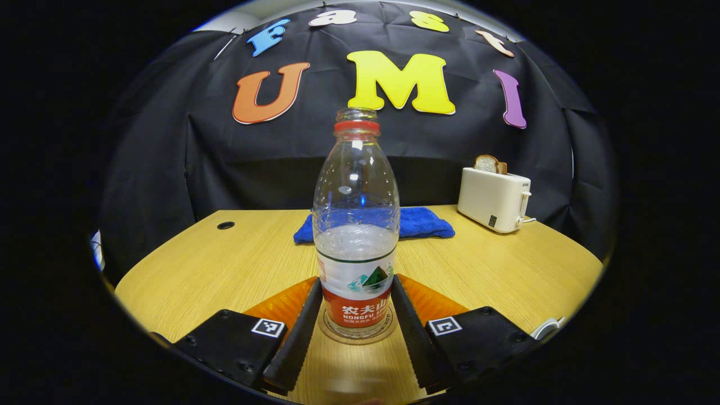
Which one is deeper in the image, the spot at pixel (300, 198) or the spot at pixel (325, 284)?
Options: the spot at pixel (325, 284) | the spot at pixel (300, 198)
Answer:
the spot at pixel (300, 198)
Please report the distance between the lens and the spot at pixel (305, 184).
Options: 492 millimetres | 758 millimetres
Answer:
492 millimetres
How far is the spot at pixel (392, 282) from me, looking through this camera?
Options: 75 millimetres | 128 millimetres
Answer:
128 millimetres
